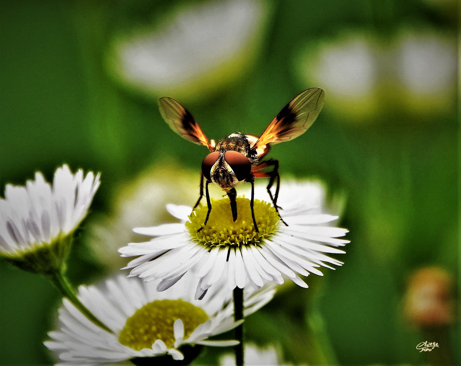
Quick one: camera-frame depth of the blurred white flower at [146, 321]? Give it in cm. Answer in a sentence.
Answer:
Looking through the camera, the blurred white flower at [146, 321] is about 5.7 cm away.
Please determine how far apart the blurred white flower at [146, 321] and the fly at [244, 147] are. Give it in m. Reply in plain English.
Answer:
Straight-line distance, the blurred white flower at [146, 321] to the fly at [244, 147]: 0.015 m.
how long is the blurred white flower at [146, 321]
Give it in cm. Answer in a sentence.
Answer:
The estimated length of the blurred white flower at [146, 321] is 1.7 cm.
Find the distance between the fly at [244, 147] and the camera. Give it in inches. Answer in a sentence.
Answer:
The distance between the lens and the fly at [244, 147] is 2.2 in.
